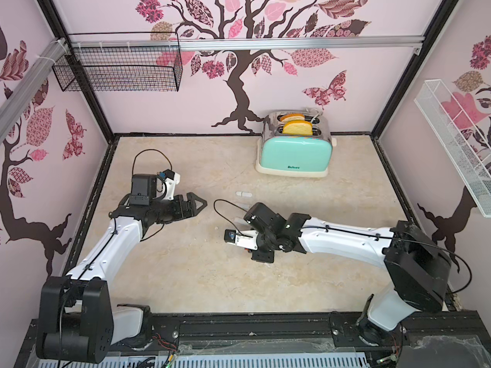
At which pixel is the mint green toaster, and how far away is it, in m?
(291, 145), 0.983 m
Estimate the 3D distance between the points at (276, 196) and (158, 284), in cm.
49.5
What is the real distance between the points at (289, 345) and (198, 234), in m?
0.41
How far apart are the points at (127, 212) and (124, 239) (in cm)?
8.9
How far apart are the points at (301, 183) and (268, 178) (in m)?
0.13
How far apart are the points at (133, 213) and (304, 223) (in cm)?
37.8
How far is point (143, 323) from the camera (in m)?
0.65
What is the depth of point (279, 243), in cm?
63.0
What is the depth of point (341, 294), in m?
0.82
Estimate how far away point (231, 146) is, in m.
1.20
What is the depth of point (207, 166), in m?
1.13
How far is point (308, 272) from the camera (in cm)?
86.1
